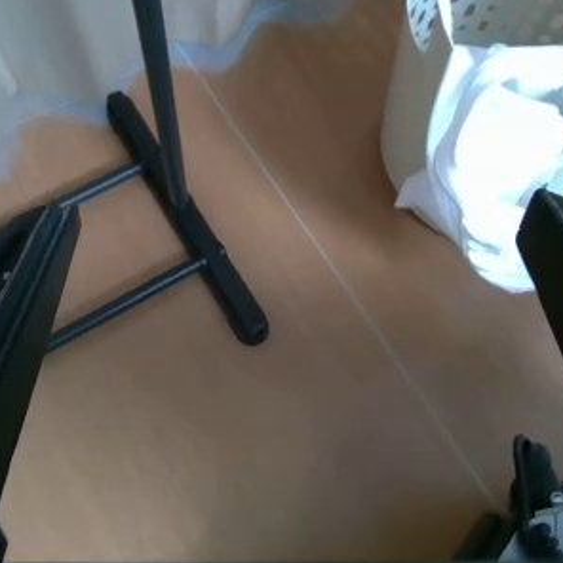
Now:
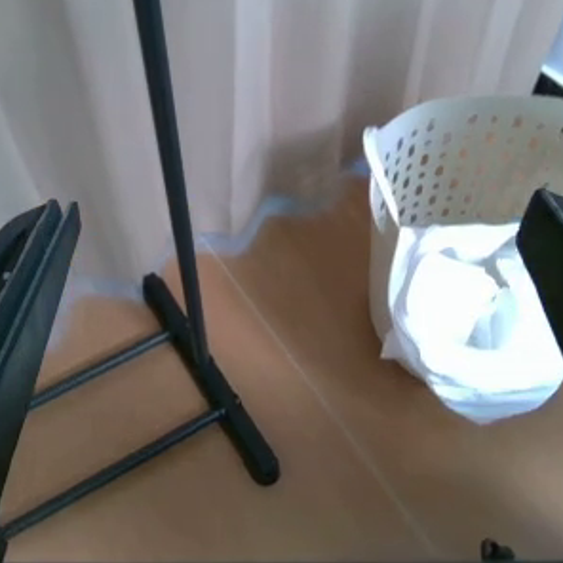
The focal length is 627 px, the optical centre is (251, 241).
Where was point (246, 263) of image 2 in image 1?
[233, 80]
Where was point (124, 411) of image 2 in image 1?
[87, 258]
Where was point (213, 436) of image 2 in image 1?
[193, 289]
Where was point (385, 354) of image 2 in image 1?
[400, 203]
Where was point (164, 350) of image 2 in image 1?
[134, 187]
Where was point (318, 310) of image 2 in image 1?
[319, 144]
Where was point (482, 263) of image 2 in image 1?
[550, 98]
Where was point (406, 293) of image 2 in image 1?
[455, 138]
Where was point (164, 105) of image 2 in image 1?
out of view
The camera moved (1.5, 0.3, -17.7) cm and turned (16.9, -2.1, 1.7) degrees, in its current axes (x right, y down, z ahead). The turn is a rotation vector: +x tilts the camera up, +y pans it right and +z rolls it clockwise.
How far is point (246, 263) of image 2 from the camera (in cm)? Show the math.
In image 1: (233, 80)
Lens distortion: small
With the camera's turn undone = (233, 80) rotated by (-16.9, 2.1, -1.7) degrees = (254, 269)
Shift in x = 254 - 246 = 8 px, too small to triangulate
Depth by eye ≈ 114.8 cm
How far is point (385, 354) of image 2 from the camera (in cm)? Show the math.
In image 1: (400, 203)
Lens distortion: small
With the camera's turn undone = (400, 203) rotated by (-16.9, 2.1, -1.7) degrees = (430, 386)
Shift in x = 430 - 385 = 45 px
Pixels from centre = 430 - 251 = 179 px
Depth = (focal length × move right - pixels from centre × move ahead) / shift = (627 × 1.5 - 179 × (-17.7)) / 45 = (940.5 - (-3168.3)) / 45 = 4108.8 / 45 = 91.3 cm
